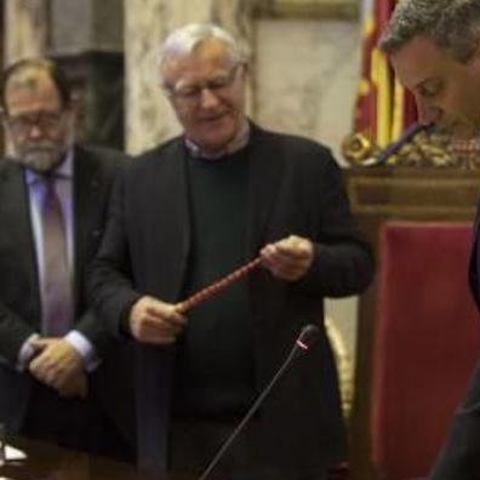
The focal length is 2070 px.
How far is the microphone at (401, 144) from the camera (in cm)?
570.3
